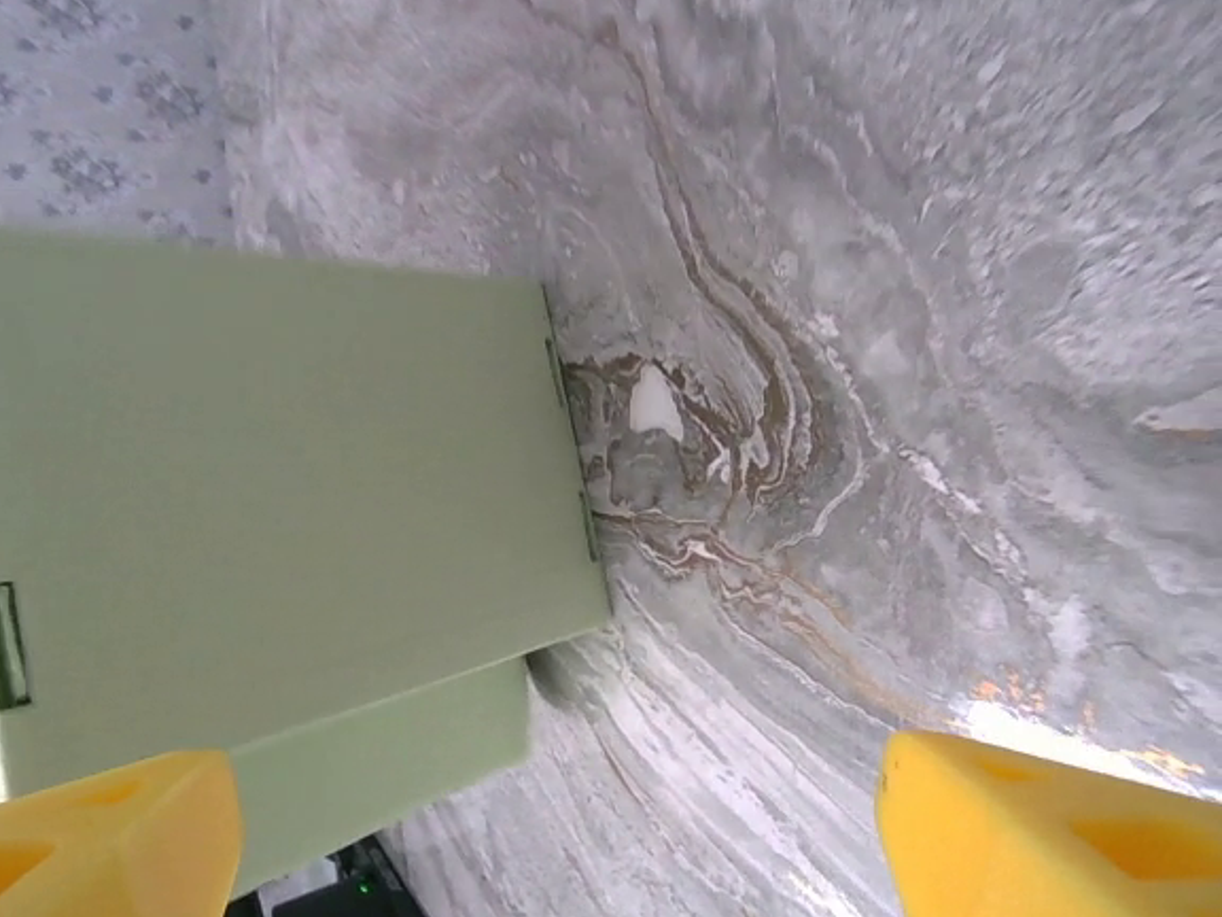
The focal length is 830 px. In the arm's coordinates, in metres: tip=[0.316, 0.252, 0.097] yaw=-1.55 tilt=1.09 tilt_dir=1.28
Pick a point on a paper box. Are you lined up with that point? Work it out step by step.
Paper box: pixel (270, 506)
Going straight down, the gripper lands at: (1007, 635)
Error right in the picture ≈ -0.099 m
Error up in the picture ≈ 0.015 m
Picture right, in the arm's axes = (cos(yaw), sin(yaw)) = (cos(-1.55), sin(-1.55)) = (0.021, -1.000)
Picture up, in the arm's axes = (-sin(yaw), cos(yaw)) = (1.000, 0.021)
Move = error right × picture right + error up × picture up = -0.099 × (0.021, -1.000) + 0.015 × (1.000, 0.021) = (0.013, 0.099) m
Target = tip + move = (0.316, 0.252) + (0.013, 0.099) = (0.329, 0.351) m
Distance to move = √(0.013² + 0.099²) = 0.100 m
Lined up (within 0.02 m)? 0.100 ≥ 0.02, so no
